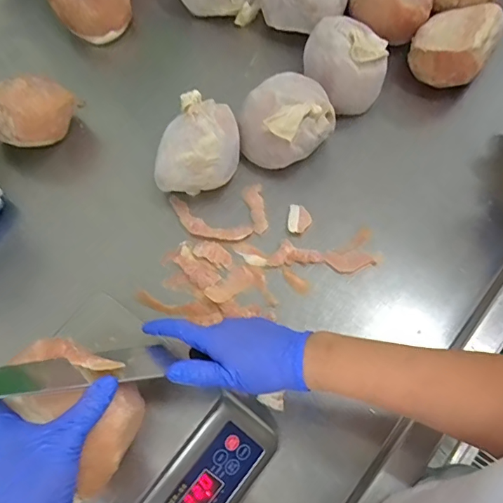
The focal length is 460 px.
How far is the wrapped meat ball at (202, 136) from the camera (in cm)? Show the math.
Edge pixels: (195, 90), (195, 196)
Real size: about 14.9 cm
Size in pixels = 196 - 90 = 106 px
Distance from the camera = focal length * real size / size in pixels = 460 * 14.9 / 106 = 64.7 cm
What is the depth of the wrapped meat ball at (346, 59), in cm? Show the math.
Edge pixels: (345, 15), (345, 116)
Real size: about 15.6 cm
Size in pixels = 116 - 15 = 101 px
Distance from the camera = focal length * real size / size in pixels = 460 * 15.6 / 101 = 71.0 cm
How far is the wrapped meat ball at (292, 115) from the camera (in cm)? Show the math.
Edge pixels: (284, 72), (284, 168)
Real size: about 14.0 cm
Size in pixels = 168 - 72 = 96 px
Distance from the camera = focal length * real size / size in pixels = 460 * 14.0 / 96 = 67.1 cm
